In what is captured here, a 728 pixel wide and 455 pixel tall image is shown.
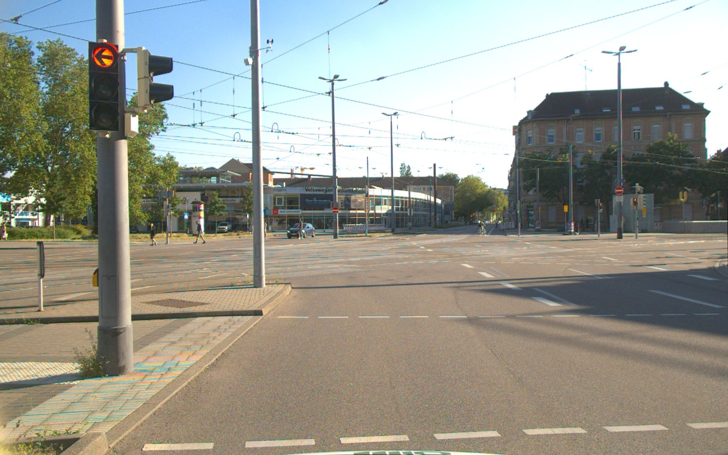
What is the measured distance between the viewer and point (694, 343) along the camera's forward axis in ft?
27.1

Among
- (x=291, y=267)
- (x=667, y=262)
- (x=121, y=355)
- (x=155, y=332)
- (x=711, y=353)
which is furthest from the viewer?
(x=667, y=262)

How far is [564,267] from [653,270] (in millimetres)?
2887

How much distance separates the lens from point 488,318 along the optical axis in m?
10.3

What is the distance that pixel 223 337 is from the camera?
8239 millimetres

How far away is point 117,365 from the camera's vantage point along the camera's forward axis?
614cm

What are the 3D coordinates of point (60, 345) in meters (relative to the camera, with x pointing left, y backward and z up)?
(3.97, -7.85, -1.49)

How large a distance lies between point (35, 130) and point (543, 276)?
53.4 metres

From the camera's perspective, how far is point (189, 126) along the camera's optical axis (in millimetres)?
25275

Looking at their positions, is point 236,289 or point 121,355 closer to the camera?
point 121,355

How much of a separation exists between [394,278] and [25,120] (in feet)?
164

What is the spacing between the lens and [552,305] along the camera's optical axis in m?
12.3

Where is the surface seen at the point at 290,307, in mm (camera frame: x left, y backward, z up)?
(1473, -11324, -1472)

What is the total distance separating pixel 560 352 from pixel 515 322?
2456 mm

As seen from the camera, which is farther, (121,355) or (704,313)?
(704,313)

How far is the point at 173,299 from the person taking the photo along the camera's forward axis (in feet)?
38.0

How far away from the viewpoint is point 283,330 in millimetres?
8788

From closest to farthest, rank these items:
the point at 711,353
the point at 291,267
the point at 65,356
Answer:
the point at 65,356, the point at 711,353, the point at 291,267

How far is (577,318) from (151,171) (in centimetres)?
6997

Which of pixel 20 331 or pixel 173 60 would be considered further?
pixel 20 331

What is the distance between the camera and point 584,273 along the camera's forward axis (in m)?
19.1

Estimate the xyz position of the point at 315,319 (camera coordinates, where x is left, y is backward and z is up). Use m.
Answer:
(0.90, -10.06, -1.49)

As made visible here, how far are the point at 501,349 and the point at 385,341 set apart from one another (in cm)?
152
